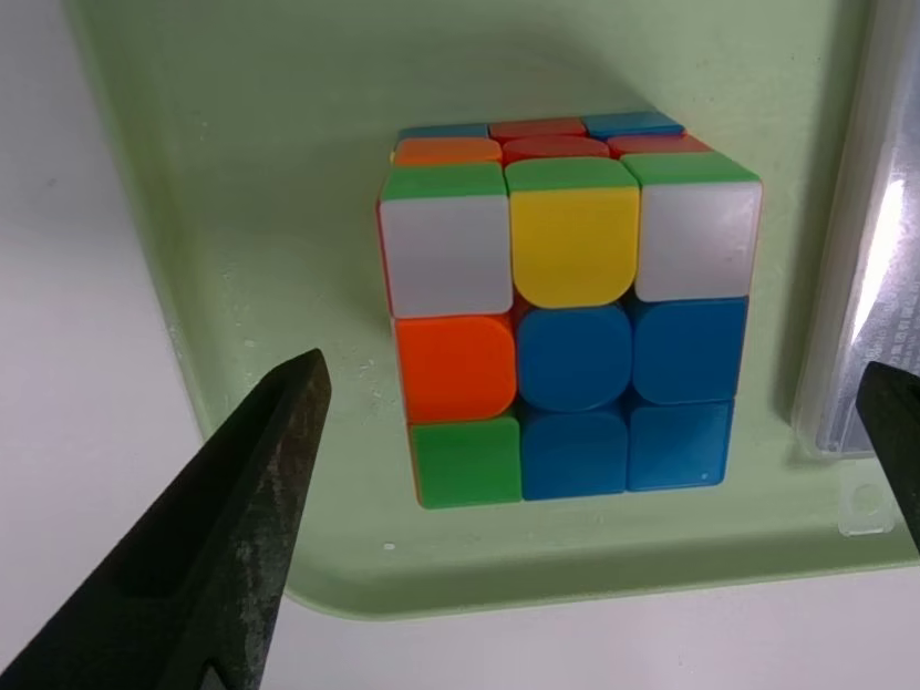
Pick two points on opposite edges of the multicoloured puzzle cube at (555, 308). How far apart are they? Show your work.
Actual size: about 5.4 cm
Endpoints: (394, 319), (747, 295)
Size in pixels = sqrt((747 - 394)^2 + (319 - 295)^2) = 354 px
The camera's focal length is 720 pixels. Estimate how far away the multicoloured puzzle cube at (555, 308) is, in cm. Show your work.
Depth = focal length * actual size / size in pixels = 720 * 5.4 / 354 = 11.0 cm
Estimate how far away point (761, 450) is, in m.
0.195
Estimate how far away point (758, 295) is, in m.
0.171
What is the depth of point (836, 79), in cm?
14.8
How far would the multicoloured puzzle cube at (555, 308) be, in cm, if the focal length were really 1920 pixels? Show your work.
Depth = focal length * actual size / size in pixels = 1920 * 5.4 / 354 = 29.3 cm
